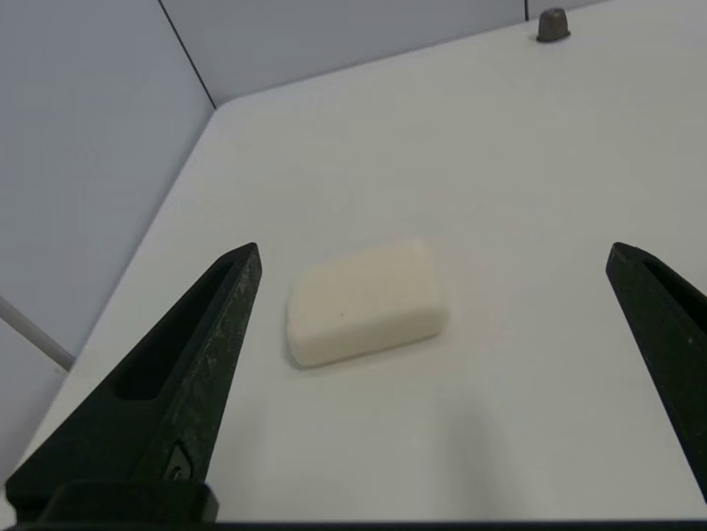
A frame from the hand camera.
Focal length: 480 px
Q1. What is the longest measurement of the cream soap bar at (364, 303) (millimetres)?
A1. 85 millimeters

Q2. How far away does the cream soap bar at (364, 303) sit from the point where this was shot (millimetres)?
A2. 248 millimeters

